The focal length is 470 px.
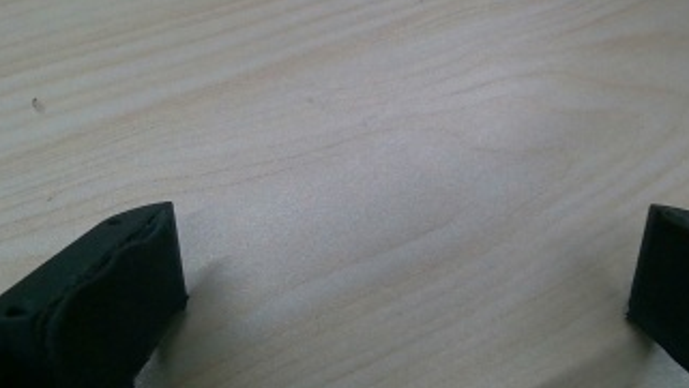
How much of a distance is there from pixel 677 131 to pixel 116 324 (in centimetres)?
12.8

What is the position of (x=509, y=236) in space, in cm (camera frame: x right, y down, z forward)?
(3.6, 0.9, 10.1)

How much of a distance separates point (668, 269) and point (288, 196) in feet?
0.25

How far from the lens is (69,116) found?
4.78 inches

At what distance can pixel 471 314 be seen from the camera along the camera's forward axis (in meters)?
0.09

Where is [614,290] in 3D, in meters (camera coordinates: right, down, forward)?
(0.056, 0.020, 0.094)

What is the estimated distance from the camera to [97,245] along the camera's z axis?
7.1cm

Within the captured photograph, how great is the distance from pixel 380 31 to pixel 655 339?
99 mm

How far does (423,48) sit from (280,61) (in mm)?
39

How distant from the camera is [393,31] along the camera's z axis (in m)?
0.13

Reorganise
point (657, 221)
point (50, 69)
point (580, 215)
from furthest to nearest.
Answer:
point (50, 69) → point (580, 215) → point (657, 221)

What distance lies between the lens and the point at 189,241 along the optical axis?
0.10 metres

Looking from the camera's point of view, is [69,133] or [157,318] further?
[69,133]

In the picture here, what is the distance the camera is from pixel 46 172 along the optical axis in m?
0.11

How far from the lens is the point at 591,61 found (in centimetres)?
12.2

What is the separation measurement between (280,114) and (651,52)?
0.10 metres

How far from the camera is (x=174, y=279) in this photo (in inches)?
3.32

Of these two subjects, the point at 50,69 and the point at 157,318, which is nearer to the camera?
the point at 157,318

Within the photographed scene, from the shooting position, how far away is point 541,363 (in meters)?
0.09

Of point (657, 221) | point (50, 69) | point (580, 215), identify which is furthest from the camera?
point (50, 69)

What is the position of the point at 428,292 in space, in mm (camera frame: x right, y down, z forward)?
(17, 21, 96)

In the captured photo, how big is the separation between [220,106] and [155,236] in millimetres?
52

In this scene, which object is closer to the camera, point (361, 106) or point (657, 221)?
point (657, 221)
